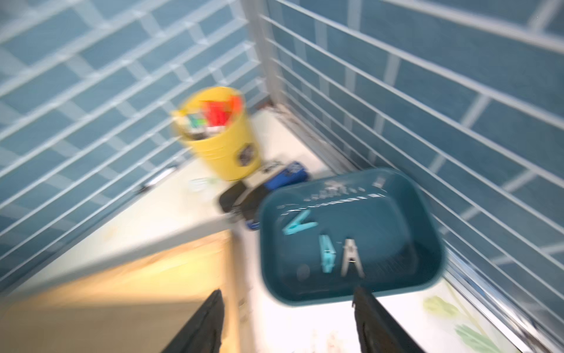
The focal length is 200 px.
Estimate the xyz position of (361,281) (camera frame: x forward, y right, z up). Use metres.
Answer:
(0.303, 0.117, -0.141)

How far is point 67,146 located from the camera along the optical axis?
0.372 m

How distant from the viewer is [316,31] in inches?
11.71

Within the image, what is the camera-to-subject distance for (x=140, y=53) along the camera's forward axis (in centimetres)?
35.3

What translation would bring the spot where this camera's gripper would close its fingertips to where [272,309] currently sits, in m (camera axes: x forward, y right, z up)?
(0.219, -0.020, -0.137)

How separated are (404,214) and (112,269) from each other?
1.720 feet

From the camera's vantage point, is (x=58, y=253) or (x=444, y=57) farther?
(x=58, y=253)

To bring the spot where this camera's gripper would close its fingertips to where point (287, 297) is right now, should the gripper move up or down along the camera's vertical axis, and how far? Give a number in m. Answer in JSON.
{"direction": "down", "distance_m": 0.105}

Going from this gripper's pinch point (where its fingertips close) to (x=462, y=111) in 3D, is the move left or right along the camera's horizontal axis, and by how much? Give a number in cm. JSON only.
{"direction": "right", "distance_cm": 16.8}

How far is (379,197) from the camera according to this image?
1.164 ft

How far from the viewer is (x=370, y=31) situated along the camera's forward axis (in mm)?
223

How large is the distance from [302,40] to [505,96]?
11.25 inches

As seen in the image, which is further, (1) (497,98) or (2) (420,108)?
(2) (420,108)

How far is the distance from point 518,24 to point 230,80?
0.464 metres

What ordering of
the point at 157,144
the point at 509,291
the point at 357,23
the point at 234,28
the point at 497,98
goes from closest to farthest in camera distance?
the point at 497,98 → the point at 357,23 → the point at 509,291 → the point at 234,28 → the point at 157,144

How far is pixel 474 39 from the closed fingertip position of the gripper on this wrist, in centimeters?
21.8

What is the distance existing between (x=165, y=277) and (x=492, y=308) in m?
0.522

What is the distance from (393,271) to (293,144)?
0.981 feet

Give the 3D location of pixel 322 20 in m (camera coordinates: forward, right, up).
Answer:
(0.274, 0.053, 0.209)

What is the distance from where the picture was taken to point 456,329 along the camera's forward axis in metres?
0.265

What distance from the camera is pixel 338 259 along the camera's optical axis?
1.064 feet

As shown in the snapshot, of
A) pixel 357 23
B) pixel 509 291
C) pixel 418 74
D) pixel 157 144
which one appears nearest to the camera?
pixel 418 74

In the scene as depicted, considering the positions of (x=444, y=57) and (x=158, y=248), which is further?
(x=158, y=248)

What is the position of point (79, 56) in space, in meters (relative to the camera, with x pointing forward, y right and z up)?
(0.313, -0.325, 0.185)

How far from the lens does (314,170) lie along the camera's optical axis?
41.8 cm

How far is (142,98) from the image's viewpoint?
39.4 cm

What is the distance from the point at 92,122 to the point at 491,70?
567mm
